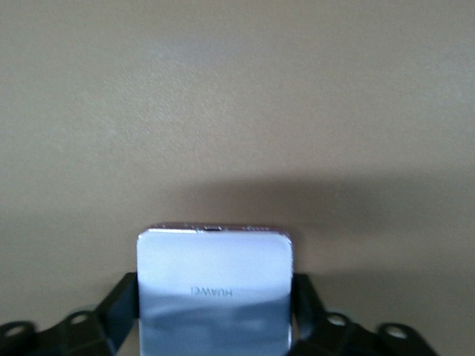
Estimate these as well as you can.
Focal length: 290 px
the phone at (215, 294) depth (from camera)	5.3 inches
